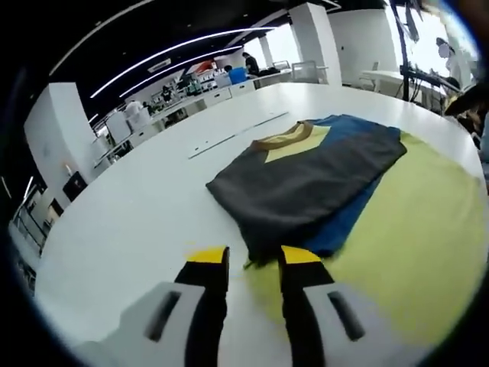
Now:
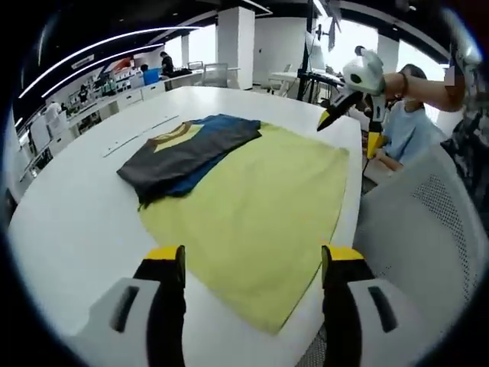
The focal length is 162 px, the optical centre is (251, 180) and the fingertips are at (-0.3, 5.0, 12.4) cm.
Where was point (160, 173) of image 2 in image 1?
[286, 204]
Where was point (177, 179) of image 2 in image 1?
[321, 221]
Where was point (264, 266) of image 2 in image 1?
out of view
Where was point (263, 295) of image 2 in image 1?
out of view
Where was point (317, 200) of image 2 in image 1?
out of view
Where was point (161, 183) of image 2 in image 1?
[297, 231]
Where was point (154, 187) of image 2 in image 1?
[285, 237]
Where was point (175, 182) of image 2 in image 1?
[318, 226]
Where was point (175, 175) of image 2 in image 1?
[316, 214]
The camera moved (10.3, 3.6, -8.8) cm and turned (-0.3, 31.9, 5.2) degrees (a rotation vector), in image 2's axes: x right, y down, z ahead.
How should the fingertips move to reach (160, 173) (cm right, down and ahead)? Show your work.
Match in image 1: (286, 204)
Lens distortion: too large to triangulate
Estimated depth ≈ 24.6 cm
Right of the camera ≈ -15.6 cm
Down from the camera ≈ -1.2 cm
Offset = (right, down, depth) − fingertips = (-15.6, -1.2, 24.6) − (-0.3, 5.0, 12.4) = (-15.3, -6.2, 12.2) cm
Is that point where the fingertips would close? no
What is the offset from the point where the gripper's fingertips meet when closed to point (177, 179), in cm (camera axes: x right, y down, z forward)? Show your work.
Match in image 1: (321, 221)
Lens distortion: too large to triangulate
Estimated depth ≈ 24.1 cm
Right of the camera ≈ -11.9 cm
Down from the camera ≈ -0.2 cm
Offset = (right, down, depth) − fingertips = (-11.9, -0.2, 24.1) − (-0.3, 5.0, 12.4) = (-11.6, -5.2, 11.7) cm
Is that point where the fingertips would close? no
